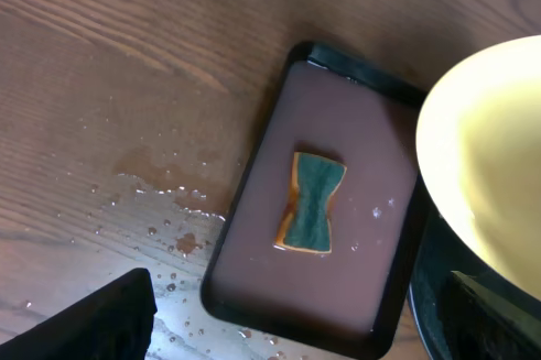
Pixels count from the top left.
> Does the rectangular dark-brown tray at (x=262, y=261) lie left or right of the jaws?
left
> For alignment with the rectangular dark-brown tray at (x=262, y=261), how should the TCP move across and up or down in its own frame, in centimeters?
left: 3, down: 17
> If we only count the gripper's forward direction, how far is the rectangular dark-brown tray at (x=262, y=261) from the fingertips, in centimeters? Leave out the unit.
20
